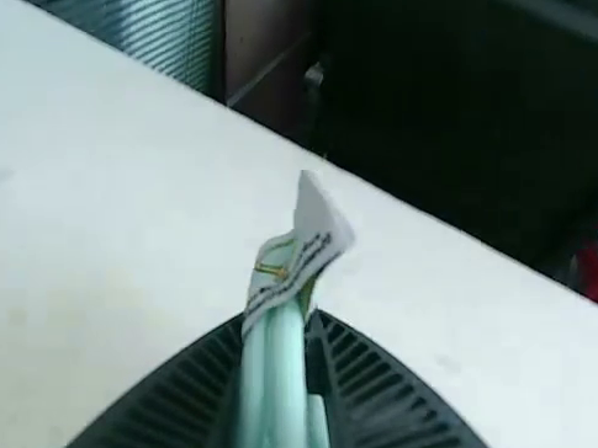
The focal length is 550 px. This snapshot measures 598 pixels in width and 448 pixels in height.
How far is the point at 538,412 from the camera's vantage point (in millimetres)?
394

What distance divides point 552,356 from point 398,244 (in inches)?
5.77

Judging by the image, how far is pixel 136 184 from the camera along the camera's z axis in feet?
1.490

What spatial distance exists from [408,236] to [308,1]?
0.796 m

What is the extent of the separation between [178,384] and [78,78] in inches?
19.09

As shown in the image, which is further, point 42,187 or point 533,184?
point 533,184

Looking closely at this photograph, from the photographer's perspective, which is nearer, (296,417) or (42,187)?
(296,417)

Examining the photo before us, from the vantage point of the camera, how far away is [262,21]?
1.008 meters

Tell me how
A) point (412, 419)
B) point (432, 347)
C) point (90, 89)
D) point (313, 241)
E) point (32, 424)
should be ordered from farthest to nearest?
point (90, 89) → point (432, 347) → point (32, 424) → point (313, 241) → point (412, 419)

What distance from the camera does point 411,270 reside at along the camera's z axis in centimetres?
44.8

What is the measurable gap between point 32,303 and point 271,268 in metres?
0.300

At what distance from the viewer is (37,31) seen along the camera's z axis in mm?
558

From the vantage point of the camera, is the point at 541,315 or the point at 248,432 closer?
the point at 248,432

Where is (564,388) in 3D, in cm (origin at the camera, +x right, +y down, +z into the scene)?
(19.8, 12.3, 41.0)

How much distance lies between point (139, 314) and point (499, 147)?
1.392 ft

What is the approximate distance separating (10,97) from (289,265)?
0.459m

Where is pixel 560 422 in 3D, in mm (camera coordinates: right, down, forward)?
(187, 142, 392)

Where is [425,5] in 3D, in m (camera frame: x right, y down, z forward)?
(0.116, -0.200, 0.509)

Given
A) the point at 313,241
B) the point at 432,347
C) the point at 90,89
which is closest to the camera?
the point at 313,241

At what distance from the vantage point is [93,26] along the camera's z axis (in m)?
0.898

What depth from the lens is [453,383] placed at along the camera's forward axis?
0.395 m

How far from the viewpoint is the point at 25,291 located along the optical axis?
376 mm

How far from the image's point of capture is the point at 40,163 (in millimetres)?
450
